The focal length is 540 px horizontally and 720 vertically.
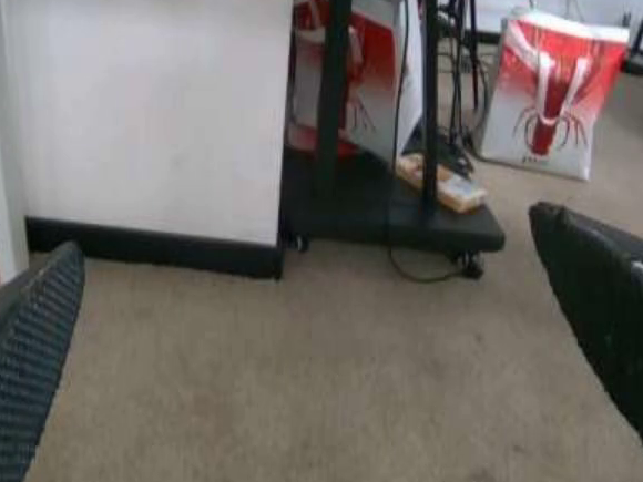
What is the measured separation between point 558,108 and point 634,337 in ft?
4.87

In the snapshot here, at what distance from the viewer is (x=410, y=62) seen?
0.99 meters

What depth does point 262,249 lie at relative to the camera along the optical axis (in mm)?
922

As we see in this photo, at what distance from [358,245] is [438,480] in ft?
1.47

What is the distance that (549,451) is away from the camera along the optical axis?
750 mm

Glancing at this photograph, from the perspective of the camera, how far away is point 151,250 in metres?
0.91

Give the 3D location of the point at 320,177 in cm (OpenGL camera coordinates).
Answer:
(-0.2, 8.8, -101.5)

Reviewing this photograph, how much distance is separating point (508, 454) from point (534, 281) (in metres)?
0.41

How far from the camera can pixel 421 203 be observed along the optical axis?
1.07 metres

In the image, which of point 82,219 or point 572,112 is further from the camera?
point 572,112

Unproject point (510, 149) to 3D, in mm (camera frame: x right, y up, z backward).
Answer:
(505, 188, -1514)

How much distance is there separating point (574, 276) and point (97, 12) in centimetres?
80.9

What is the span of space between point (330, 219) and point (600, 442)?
0.47 meters

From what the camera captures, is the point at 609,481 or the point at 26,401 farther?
the point at 609,481

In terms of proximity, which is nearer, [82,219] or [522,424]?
[522,424]

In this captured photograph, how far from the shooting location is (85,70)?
0.80 m

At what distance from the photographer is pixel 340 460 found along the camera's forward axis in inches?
26.54

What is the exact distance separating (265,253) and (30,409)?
0.84 m

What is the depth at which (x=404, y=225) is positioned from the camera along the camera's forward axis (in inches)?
39.50

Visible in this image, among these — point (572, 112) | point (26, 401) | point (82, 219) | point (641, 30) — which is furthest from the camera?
point (641, 30)

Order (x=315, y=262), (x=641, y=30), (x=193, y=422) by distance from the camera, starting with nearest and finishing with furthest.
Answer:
1. (x=193, y=422)
2. (x=315, y=262)
3. (x=641, y=30)

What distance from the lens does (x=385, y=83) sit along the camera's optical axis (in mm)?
1025

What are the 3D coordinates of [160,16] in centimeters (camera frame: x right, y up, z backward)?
(-24.1, 25.3, -78.0)
